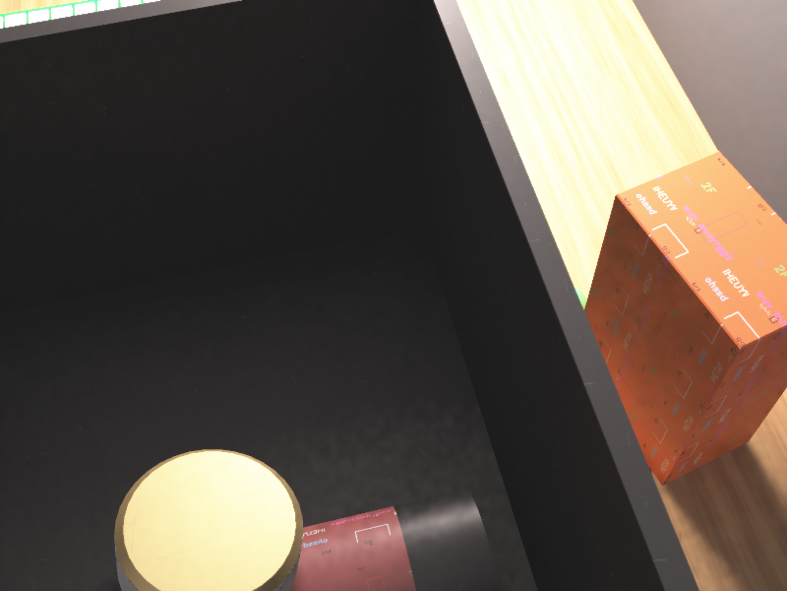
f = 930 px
From where this photo was taken, how far away is the box at x=693, y=312?
Options: 260 mm | 438 mm
Answer: 438 mm
Which is nearest the camera out of the can at x=209, y=526 and the spot at pixel x=351, y=459?
Options: the spot at pixel x=351, y=459 | the can at x=209, y=526
Answer: the can at x=209, y=526
I'm trying to tell which is farther from the camera, the spot at pixel x=266, y=489 or the spot at pixel x=287, y=164.
Options: the spot at pixel x=266, y=489 | the spot at pixel x=287, y=164
Answer: the spot at pixel x=287, y=164
depth of the spot at pixel x=194, y=273
Options: 1542 mm | 639 mm | 993 mm | 2395 mm
Answer: 639 mm
